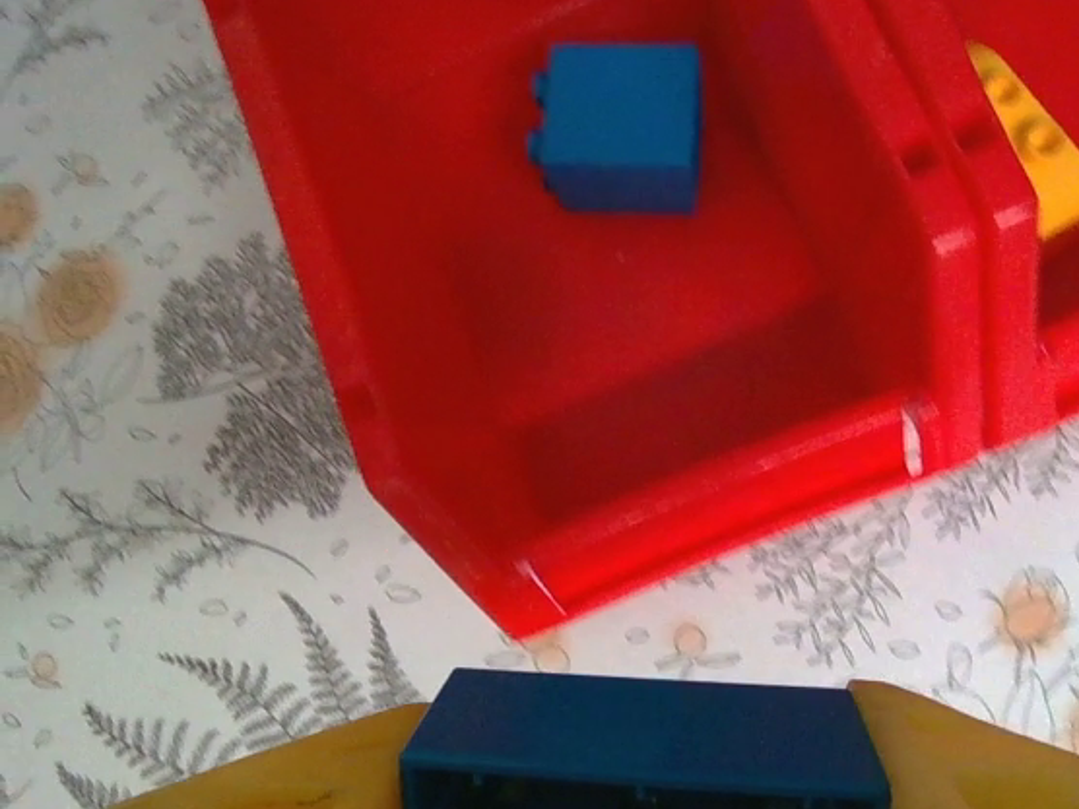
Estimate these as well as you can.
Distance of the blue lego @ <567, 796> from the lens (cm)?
Approx. 7.3 cm

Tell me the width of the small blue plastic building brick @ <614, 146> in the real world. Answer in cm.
Approx. 4.0 cm

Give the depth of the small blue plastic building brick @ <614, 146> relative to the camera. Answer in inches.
Approx. 7.4 in

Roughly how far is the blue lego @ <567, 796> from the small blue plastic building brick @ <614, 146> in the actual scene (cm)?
Approx. 15.9 cm

